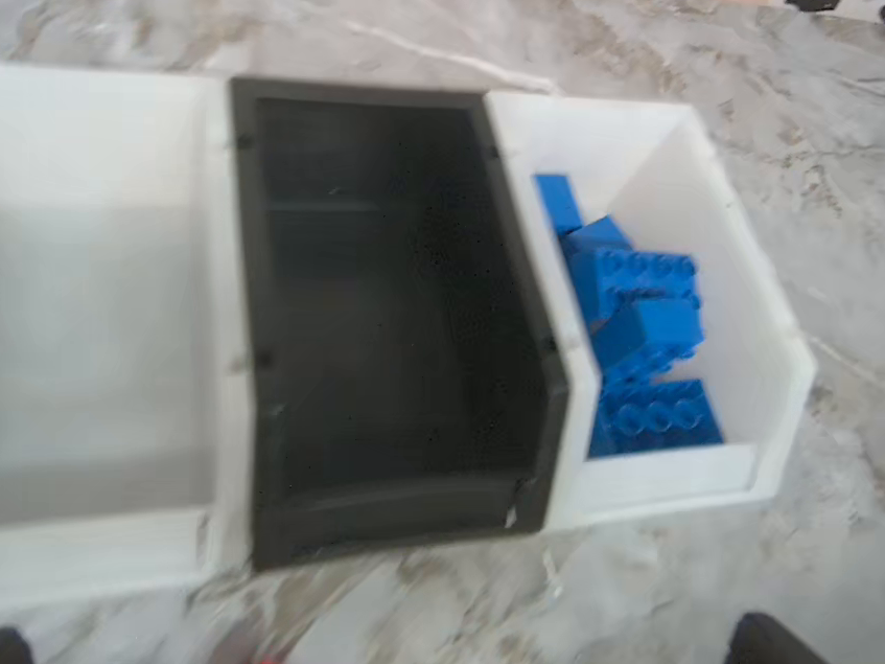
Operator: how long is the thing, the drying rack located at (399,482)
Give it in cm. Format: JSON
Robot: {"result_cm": null}
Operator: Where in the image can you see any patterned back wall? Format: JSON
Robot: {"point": null}
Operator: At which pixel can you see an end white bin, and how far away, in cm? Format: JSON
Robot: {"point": [767, 346], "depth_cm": 31.7}
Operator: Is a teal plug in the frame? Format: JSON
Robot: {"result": false}
